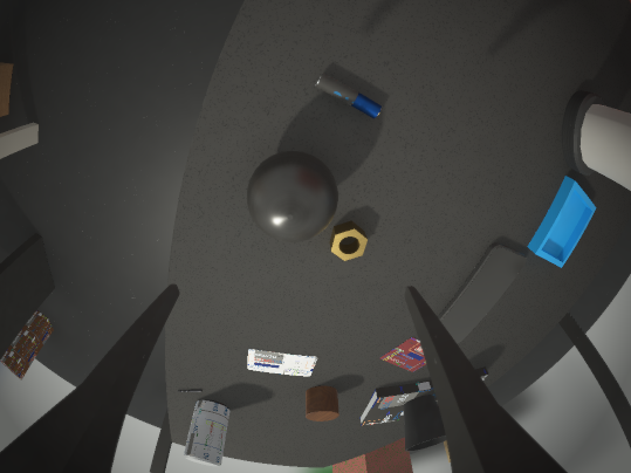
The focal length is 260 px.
Prompt: What's the depth to the cylinder at (321,404), in centimetres? No need to be exact.
Response: 31 centimetres or so.

Prompt: How far away from the viewer does point (596,211) sit, in centimetres? No need to be exact.
Response: It's 21 centimetres away.

Prompt: From this vantage point, how far off is the battery at (349,95), in centimetres? No need to be exact.
Response: Roughly 14 centimetres from the viewpoint.

